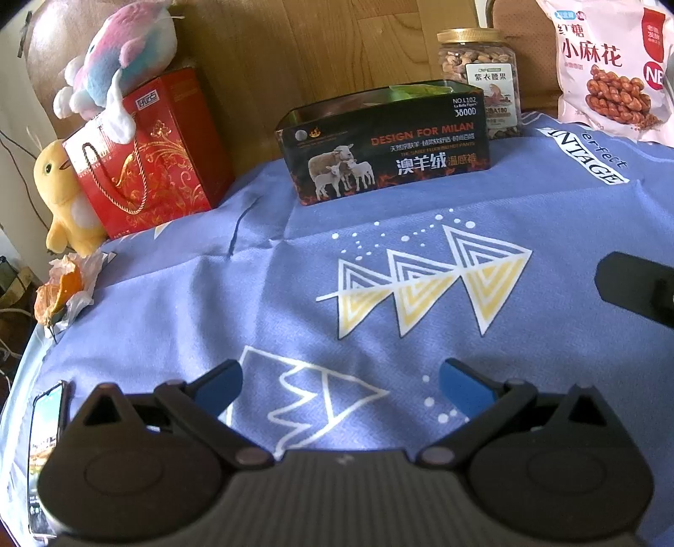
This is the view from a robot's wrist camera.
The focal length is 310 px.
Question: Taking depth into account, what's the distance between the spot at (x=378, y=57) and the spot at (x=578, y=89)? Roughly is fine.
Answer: About 300 mm, straight-line.

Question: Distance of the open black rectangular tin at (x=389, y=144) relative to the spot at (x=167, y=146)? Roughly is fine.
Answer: Roughly 263 mm.

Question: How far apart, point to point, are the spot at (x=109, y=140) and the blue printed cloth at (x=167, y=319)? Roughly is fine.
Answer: Around 276 mm.

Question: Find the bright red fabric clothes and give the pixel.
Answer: I can't tell, because I don't see any bright red fabric clothes.

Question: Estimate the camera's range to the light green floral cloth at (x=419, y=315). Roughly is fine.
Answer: I can't answer that: there isn't a light green floral cloth in the photo.

